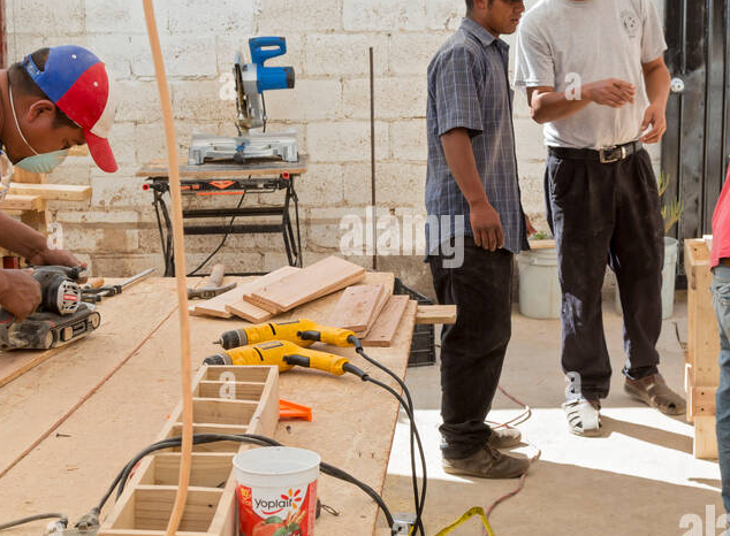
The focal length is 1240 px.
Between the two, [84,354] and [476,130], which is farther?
[476,130]

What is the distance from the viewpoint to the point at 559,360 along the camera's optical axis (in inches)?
251

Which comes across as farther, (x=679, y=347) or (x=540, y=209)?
(x=540, y=209)

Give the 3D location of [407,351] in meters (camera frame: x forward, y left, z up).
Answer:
(3.26, -0.11, -0.22)

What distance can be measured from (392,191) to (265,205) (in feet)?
2.63

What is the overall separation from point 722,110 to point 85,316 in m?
5.24

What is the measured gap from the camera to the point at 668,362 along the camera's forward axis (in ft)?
20.4

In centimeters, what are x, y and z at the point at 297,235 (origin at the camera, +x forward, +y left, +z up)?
(749, 40, 20)

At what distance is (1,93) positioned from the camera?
2.87 m

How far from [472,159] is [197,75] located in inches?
147

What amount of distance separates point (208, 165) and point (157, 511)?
4.98 metres

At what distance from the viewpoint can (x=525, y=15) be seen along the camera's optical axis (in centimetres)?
510

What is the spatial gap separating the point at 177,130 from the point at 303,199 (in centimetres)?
89

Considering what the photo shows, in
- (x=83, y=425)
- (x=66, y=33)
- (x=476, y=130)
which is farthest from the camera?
(x=66, y=33)

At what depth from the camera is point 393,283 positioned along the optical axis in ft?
12.9

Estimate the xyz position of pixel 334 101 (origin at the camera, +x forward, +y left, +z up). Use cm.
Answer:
(774, 19, 104)

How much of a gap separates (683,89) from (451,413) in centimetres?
376

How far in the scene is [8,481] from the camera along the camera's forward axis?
7.65 ft

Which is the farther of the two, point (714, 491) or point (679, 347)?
point (679, 347)

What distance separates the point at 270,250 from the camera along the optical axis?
7.90 meters

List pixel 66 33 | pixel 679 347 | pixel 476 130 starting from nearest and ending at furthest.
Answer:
1. pixel 476 130
2. pixel 679 347
3. pixel 66 33

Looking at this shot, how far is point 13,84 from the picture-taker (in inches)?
113

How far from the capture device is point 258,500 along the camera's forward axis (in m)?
1.92
